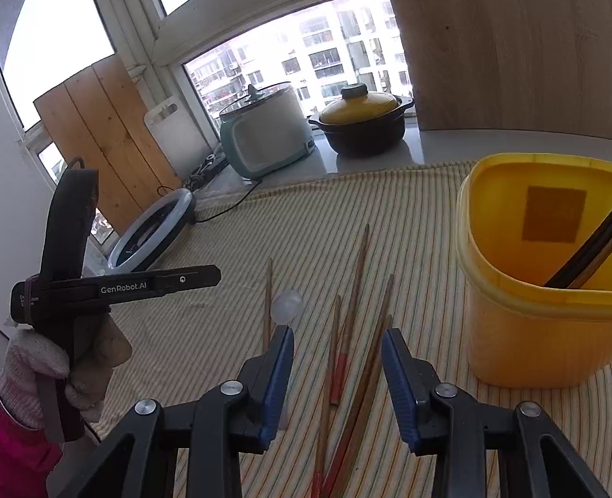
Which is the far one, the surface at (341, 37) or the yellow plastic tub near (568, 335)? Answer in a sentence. Depth comparison of the surface at (341, 37) and the yellow plastic tub near (568, 335): the farther is the surface at (341, 37).
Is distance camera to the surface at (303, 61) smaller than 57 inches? Yes
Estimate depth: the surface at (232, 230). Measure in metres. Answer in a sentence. Relative to the camera, the surface at (232, 230) sits at a depth of 0.465 metres.
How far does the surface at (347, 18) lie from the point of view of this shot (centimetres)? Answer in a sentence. The depth of the surface at (347, 18) is 48.1 centimetres.
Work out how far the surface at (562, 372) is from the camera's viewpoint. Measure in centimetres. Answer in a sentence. Looking through the camera, the surface at (562, 372) is about 12.0 centimetres away.
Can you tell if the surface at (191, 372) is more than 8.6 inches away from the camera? Yes
